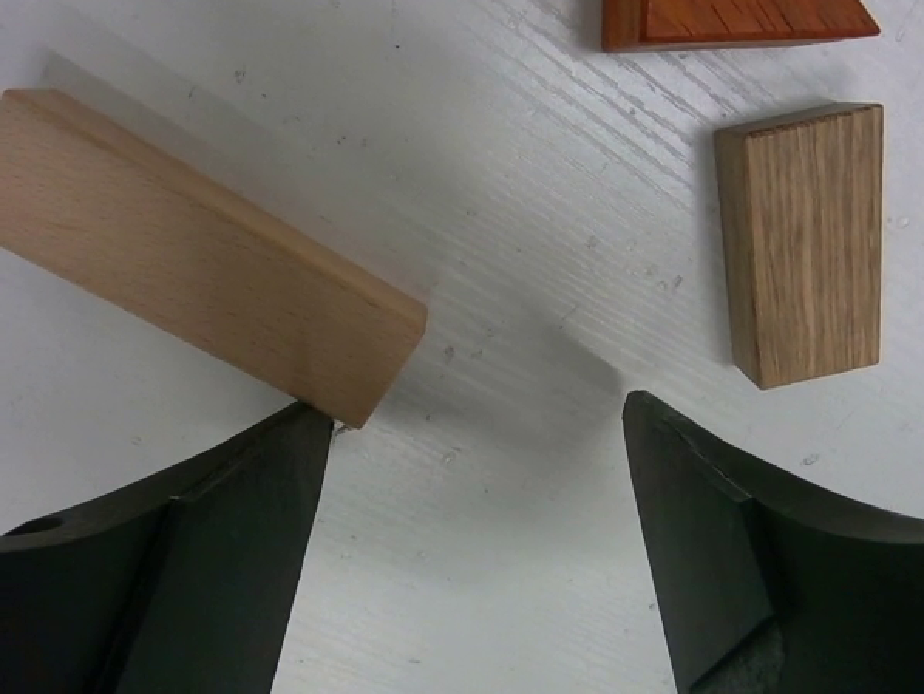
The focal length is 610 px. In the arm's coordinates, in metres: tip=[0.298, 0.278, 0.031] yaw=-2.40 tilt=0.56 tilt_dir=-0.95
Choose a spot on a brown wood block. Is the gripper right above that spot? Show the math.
Brown wood block: at (104, 210)
Going straight down, the gripper lands at: (475, 398)
Gap right in the picture ≈ -0.072 m
Gap up in the picture ≈ 0.051 m
Picture right, in the arm's axes = (cos(yaw), sin(yaw)) = (cos(-2.40), sin(-2.40)) = (-0.737, -0.675)
Picture up, in the arm's axes = (-sin(yaw), cos(yaw)) = (0.675, -0.737)
Move = gap right × picture right + gap up × picture up = -0.072 × (-0.737, -0.675) + 0.051 × (0.675, -0.737) = (0.087, 0.011) m
Goal = tip + move = (0.298, 0.278) + (0.087, 0.011) = (0.385, 0.289) m
Length of the move = √(0.087² + 0.011²) = 0.088 m
Lined up (within 0.02 m)? 0.088 ≥ 0.02, so no
